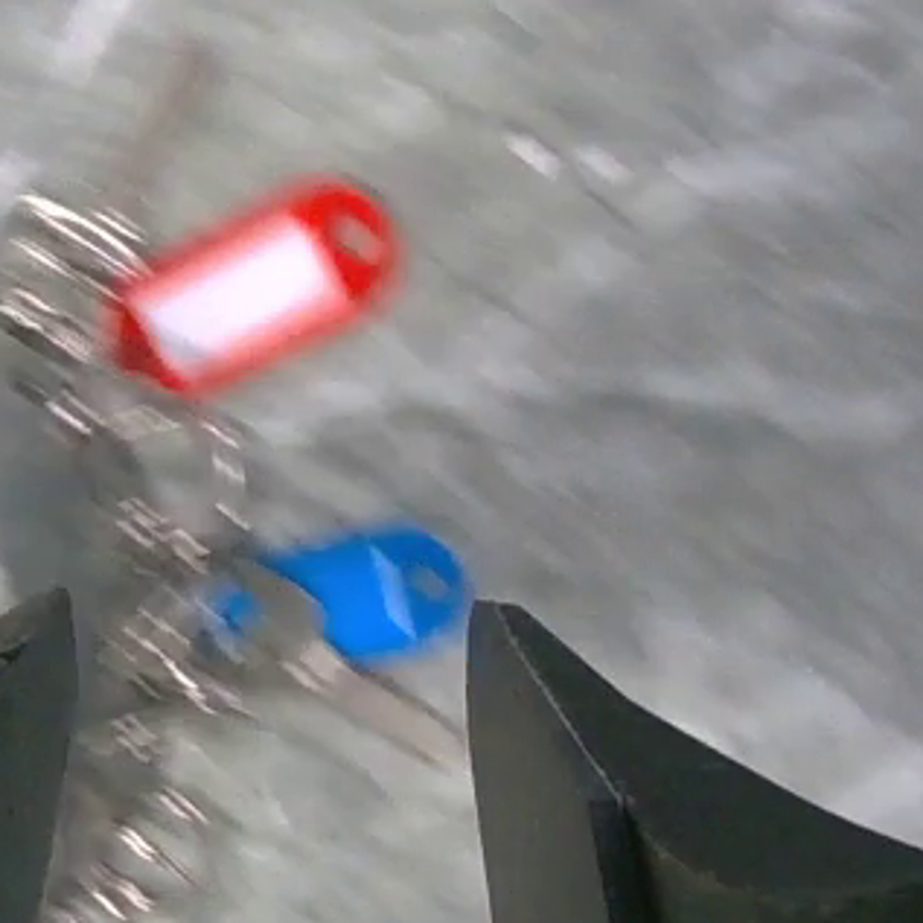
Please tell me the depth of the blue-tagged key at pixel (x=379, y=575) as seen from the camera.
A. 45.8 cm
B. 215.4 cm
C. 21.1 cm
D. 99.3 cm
C. 21.1 cm
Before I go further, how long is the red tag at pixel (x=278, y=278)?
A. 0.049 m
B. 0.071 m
A. 0.049 m
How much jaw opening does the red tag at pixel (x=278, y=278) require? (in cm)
2.3 cm.
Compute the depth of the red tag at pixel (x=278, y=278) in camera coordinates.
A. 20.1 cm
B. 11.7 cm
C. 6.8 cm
A. 20.1 cm
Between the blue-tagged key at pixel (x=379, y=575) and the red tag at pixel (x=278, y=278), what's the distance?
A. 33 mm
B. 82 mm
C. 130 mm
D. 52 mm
D. 52 mm
